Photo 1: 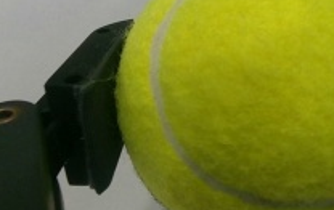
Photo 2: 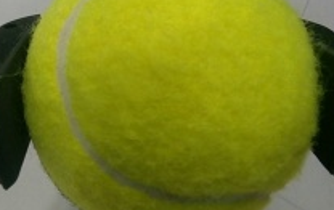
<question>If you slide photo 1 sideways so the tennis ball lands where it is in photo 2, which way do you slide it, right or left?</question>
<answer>Left</answer>
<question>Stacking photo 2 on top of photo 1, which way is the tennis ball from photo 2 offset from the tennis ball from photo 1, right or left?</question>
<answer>Left</answer>
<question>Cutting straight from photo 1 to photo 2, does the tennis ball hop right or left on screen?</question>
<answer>Left</answer>
